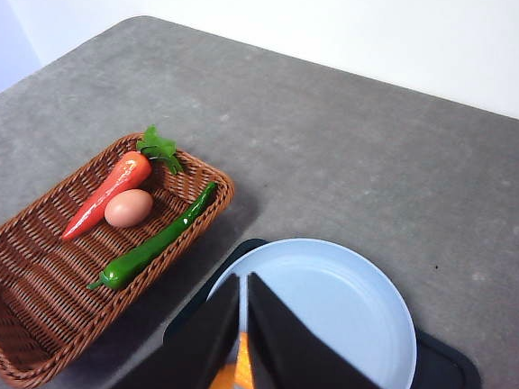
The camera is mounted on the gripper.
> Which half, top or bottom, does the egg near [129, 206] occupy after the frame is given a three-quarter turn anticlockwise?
top
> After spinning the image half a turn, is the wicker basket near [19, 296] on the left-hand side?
no
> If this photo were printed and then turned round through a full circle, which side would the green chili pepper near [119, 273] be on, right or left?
left
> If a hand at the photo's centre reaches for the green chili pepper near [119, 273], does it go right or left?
left
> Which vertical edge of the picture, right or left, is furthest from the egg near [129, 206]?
right
